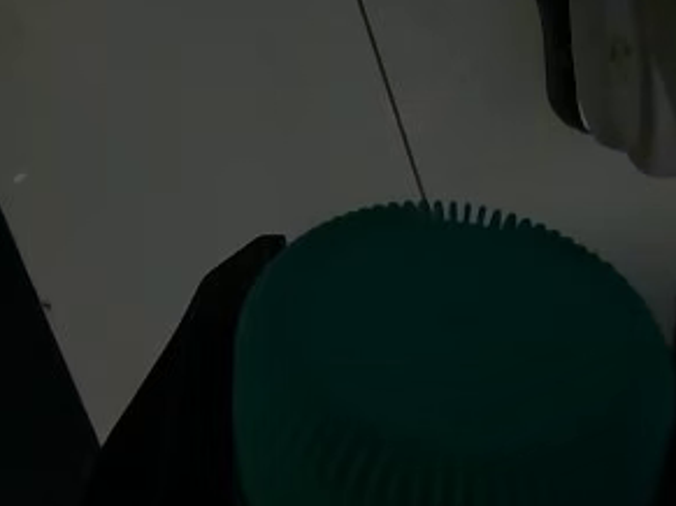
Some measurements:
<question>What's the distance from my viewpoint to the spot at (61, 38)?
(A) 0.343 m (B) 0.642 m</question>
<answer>(B)</answer>
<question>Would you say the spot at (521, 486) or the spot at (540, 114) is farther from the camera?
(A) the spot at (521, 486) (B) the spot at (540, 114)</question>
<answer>(B)</answer>
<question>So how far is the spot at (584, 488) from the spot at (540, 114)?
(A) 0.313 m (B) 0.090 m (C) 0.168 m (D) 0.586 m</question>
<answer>(D)</answer>
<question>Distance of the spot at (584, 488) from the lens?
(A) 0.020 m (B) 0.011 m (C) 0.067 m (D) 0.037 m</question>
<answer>(C)</answer>
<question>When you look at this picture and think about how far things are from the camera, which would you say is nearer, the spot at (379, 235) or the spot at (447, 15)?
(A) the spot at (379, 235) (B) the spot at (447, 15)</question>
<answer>(A)</answer>
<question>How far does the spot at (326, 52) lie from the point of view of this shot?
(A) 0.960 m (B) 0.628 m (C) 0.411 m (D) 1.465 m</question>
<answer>(B)</answer>
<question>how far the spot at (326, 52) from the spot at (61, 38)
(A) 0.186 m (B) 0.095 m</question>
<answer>(A)</answer>
